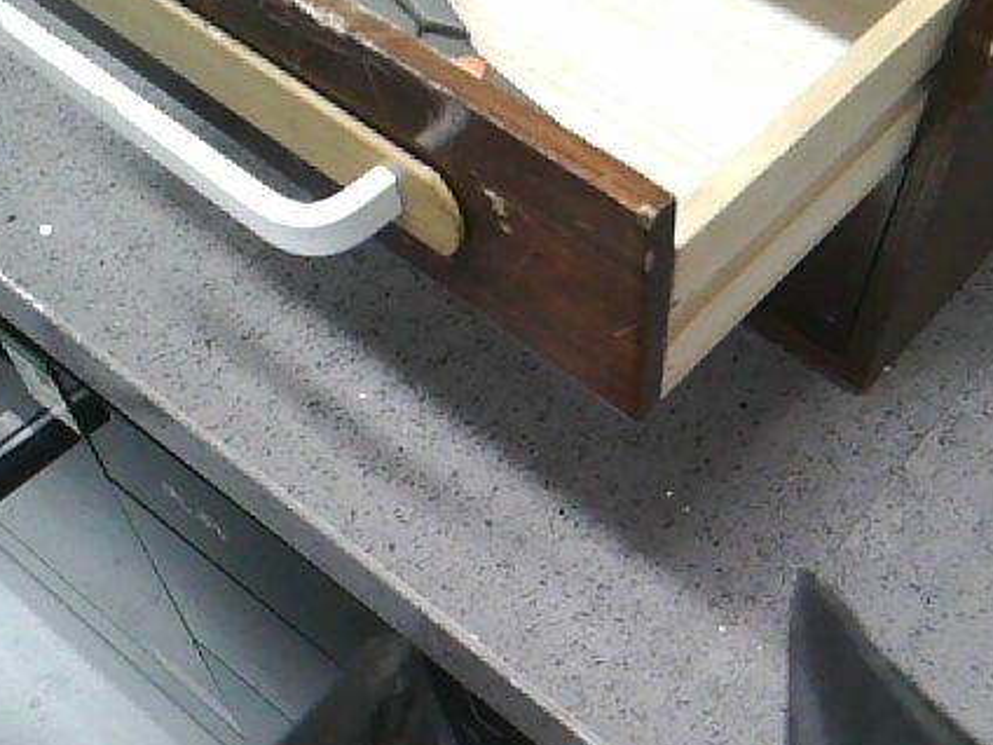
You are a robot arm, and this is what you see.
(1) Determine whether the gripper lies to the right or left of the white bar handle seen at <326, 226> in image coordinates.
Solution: right
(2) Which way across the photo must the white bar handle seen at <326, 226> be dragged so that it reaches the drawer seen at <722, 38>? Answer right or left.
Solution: right
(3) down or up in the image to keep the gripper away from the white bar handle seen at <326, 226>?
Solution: down
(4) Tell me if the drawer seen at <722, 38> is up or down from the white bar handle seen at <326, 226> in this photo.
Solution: up
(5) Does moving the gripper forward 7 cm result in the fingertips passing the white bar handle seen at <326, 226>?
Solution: no
